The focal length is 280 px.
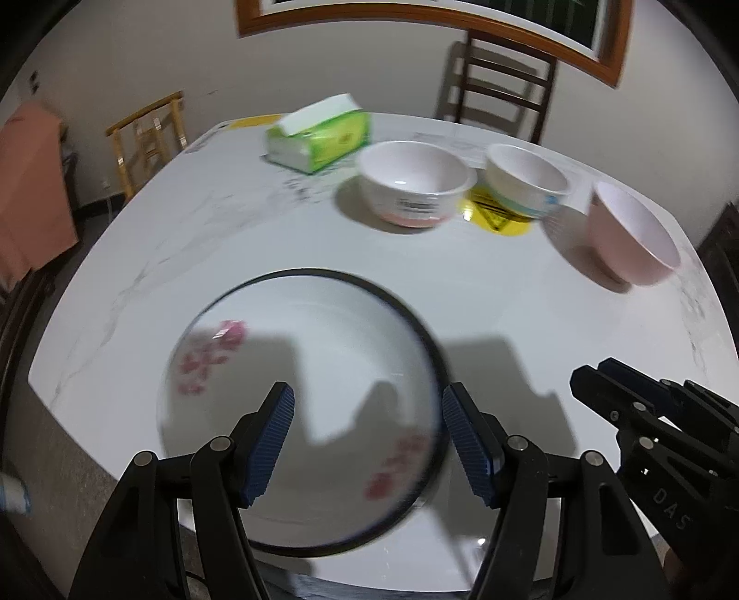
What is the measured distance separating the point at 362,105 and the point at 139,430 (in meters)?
1.19

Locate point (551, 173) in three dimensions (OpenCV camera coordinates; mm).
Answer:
(243, -186, 285)

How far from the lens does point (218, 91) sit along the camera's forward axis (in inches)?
32.10

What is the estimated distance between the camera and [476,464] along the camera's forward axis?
0.246ft

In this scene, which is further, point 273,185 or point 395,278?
point 273,185

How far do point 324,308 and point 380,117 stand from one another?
1.625ft

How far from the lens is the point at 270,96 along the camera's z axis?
2.841ft

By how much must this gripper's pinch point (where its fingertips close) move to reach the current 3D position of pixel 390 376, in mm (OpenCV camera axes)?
(14, 6, 50)

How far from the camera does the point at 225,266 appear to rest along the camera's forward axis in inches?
10.11

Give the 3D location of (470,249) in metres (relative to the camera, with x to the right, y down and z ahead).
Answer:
(0.104, -0.065, 0.270)

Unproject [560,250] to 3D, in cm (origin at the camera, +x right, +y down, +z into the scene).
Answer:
(22.9, -7.6, 27.8)

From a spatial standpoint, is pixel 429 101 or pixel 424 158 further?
pixel 429 101

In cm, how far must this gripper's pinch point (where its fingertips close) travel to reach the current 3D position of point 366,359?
5.8

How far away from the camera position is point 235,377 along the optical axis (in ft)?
0.60

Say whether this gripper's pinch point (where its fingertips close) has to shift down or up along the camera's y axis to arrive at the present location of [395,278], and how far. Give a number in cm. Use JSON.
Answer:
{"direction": "up", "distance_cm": 6.6}

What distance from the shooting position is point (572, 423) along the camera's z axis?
0.17 metres

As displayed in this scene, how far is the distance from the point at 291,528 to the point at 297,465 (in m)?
0.04

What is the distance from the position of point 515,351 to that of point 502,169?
19.5 centimetres

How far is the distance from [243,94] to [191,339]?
1.23m

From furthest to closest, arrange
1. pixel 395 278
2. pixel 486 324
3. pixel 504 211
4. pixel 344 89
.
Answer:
pixel 344 89 → pixel 504 211 → pixel 395 278 → pixel 486 324

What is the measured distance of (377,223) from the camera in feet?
0.94

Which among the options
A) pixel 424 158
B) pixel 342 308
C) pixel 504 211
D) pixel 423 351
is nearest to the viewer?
pixel 423 351

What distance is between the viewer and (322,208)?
0.30 metres

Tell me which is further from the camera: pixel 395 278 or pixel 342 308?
pixel 395 278

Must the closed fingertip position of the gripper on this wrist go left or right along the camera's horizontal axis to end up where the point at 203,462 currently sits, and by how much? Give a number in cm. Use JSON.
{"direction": "left", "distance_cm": 4.7}

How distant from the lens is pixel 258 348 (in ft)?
0.64

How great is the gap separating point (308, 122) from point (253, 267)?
8.61 inches
